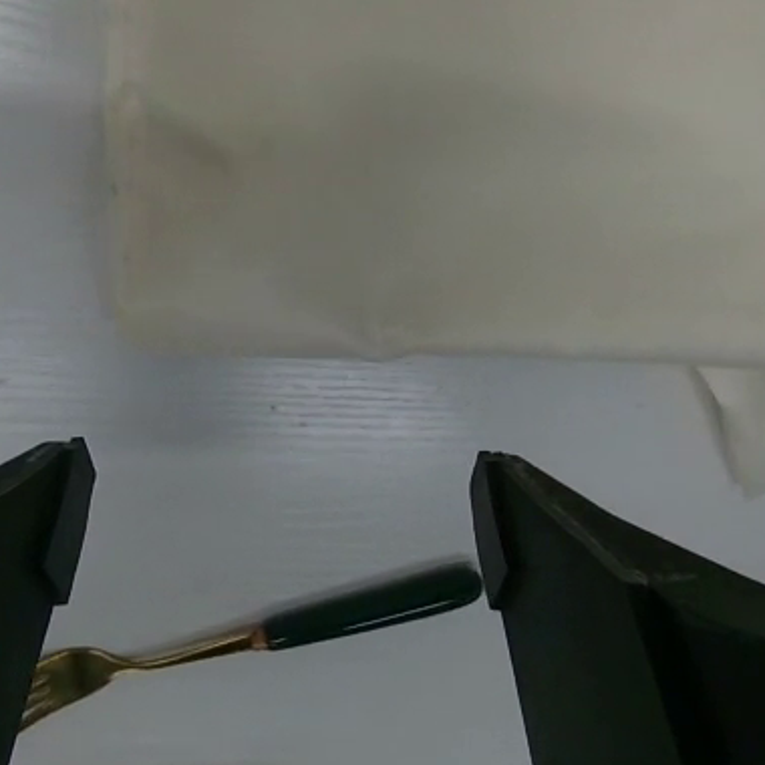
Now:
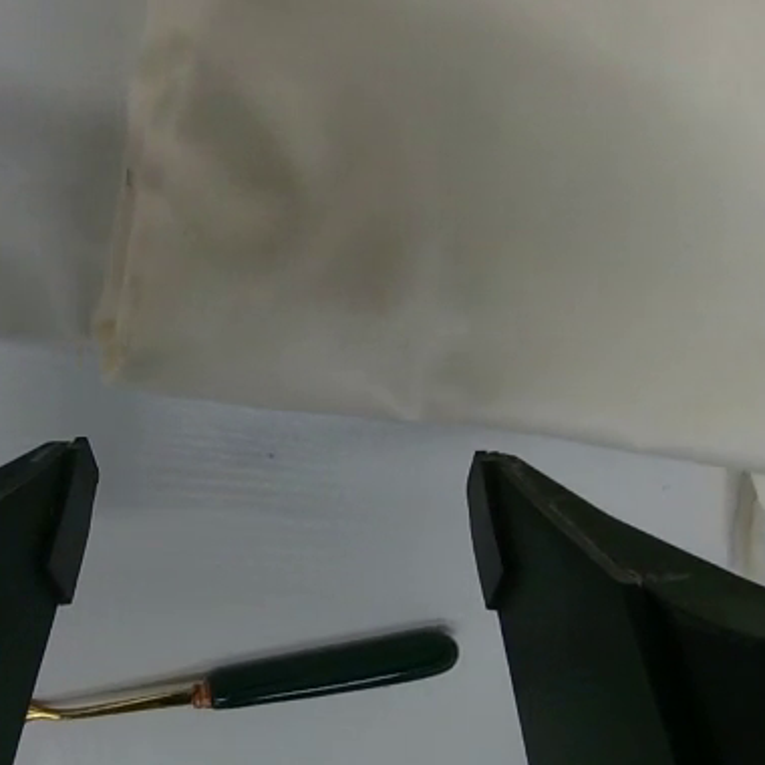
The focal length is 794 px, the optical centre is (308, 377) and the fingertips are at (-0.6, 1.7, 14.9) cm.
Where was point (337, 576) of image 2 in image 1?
[354, 514]
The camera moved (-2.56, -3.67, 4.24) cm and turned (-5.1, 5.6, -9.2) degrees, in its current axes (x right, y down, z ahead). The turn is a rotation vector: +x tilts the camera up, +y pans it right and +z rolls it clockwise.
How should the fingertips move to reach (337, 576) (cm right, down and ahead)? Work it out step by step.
Match in image 1: (354, 514)
Lens distortion: small
Without the rotation = (354, 514) rotated by (5.1, -5.6, 9.2) degrees = (260, 442)
Parallax in y = 442 - 576 = -134 px
Pixels from centre = 442 - 377 = 65 px
Depth = (focal length · move down - pixels from centre · move ahead) / parallax = (794 · (-3.67) - 65 · 4.24) / (-134) = (-2913.98 - 275.6) / (-134) = -3189.58 / (-134) = 23.8 cm
Right of the camera = (x - centre x) · depth / focal length = (337 - 308) · 23.8 / 794 = 0.9 cm
Down from the camera = (y - centre y) · depth / focal length = (576 - 377) · 23.8 / 794 = 6.0 cm
Offset = (right, down, depth) - fingertips = (0.9, 6.0, 23.8) - (-0.6, 1.7, 14.9) = (1.5, 4.3, 8.9) cm
Is that point where the fingertips would close? no
